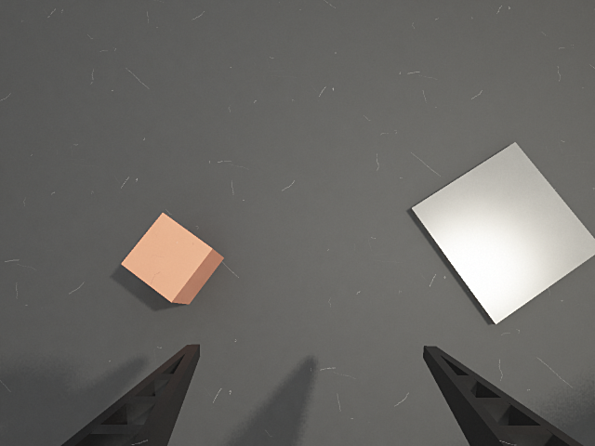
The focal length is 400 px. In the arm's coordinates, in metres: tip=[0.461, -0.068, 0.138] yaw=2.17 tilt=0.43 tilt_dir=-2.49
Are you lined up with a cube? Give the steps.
Cube: pixel (172, 260)
Spot straight below the gripper: (307, 339)
Gap right in the picture ≈ -0.075 m
Gap up in the picture ≈ 0.043 m
Picture right, in the arm's axes = (cos(yaw), sin(yaw)) = (cos(2.17), sin(2.17)) = (-0.564, 0.826)
Picture up, in the arm's axes = (-sin(yaw), cos(yaw)) = (-0.826, -0.564)
Move = gap right × picture right + gap up × picture up = -0.075 × (-0.564, 0.826) + 0.043 × (-0.826, -0.564) = (0.007, -0.086) m
Target = tip + move = (0.461, -0.068) + (0.007, -0.086) = (0.468, -0.154) m
Length of the move = √(0.007² + (-0.086)²) = 0.086 m
Lined up (within 0.02 m)? 0.086 ≥ 0.02, so no
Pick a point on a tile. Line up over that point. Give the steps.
Tile: pixel (505, 232)
Spot straight below the gripper: (307, 339)
Gap right in the picture ≈ 0.127 m
Gap up in the picture ≈ 0.067 m
Picture right, in the arm's axes = (cos(yaw), sin(yaw)) = (cos(2.17), sin(2.17)) = (-0.564, 0.826)
Picture up, in the arm's axes = (-sin(yaw), cos(yaw)) = (-0.826, -0.564)
Move = gap right × picture right + gap up × picture up = 0.127 × (-0.564, 0.826) + 0.067 × (-0.826, -0.564) = (-0.127, 0.067) m
Target = tip + move = (0.461, -0.068) + (-0.127, 0.067) = (0.334, -0.001) m
Length of the move = √((-0.127)² + 0.067²) = 0.144 m
Already lined up (within 0.02 m)? 0.144 ≥ 0.02, so no
